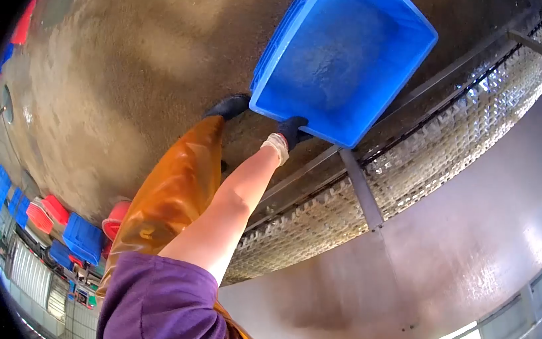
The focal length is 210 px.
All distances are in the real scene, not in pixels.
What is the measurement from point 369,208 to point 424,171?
53.5 cm

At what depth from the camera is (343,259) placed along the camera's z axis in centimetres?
56.8

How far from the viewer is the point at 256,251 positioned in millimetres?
1320

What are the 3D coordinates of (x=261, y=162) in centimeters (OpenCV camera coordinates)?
(-2.0, -1.4, 41.1)

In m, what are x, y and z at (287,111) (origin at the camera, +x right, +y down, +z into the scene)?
(0.048, -0.169, 0.583)

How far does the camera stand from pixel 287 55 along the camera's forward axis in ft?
1.856

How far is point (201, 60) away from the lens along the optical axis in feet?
2.367

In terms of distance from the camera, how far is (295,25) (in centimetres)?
51.7

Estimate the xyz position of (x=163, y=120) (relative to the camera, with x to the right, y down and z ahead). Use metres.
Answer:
(-0.552, -0.244, 0.917)

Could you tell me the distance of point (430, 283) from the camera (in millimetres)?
330

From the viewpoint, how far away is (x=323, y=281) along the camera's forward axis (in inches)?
22.65

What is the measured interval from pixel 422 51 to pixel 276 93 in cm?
45.4

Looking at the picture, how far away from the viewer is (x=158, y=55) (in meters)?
0.682

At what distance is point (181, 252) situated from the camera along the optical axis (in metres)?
0.194

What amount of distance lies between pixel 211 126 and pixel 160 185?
29.9 centimetres
